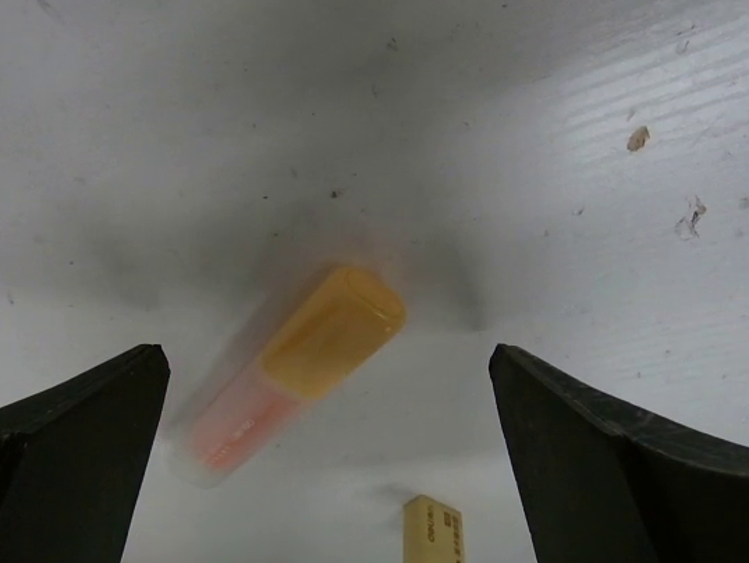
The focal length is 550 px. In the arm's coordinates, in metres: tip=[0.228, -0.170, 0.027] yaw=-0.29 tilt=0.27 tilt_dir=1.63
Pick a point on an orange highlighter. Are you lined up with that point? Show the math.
Orange highlighter: pixel (302, 357)
Where the gripper would land: (327, 355)
Offset right in the picture ≈ -0.007 m
Offset up in the picture ≈ 0.000 m
Picture right, in the arm's axes = (cos(yaw), sin(yaw)) = (cos(-0.29), sin(-0.29)) = (0.958, -0.286)
Picture up, in the arm's axes = (-sin(yaw), cos(yaw)) = (0.286, 0.958)
Move = offset right × picture right + offset up × picture up = -0.007 × (0.958, -0.286) + 0.000 × (0.286, 0.958) = (-0.007, 0.002) m
New position = tip + move = (0.228, -0.170) + (-0.007, 0.002) = (0.221, -0.168) m
Distance to move = √((-0.007)² + 0.002²) = 0.007 m
Lined up (within 0.02 m)? 0.007 < 0.02, so yes
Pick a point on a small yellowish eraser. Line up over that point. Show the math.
Small yellowish eraser: pixel (435, 546)
Where the gripper would land: (327, 355)
Offset right in the picture ≈ 0.037 m
Offset up in the picture ≈ -0.092 m
Picture right, in the arm's axes = (cos(yaw), sin(yaw)) = (cos(-0.29), sin(-0.29)) = (0.958, -0.286)
Picture up, in the arm's axes = (-sin(yaw), cos(yaw)) = (0.286, 0.958)
Move = offset right × picture right + offset up × picture up = 0.037 × (0.958, -0.286) + (-0.092) × (0.286, 0.958) = (0.009, -0.099) m
New position = tip + move = (0.228, -0.170) + (0.009, -0.099) = (0.237, -0.269) m
Distance to move = √(0.009² + (-0.099)²) = 0.099 m
Lined up already (within 0.02 m)? 0.099 ≥ 0.02, so no
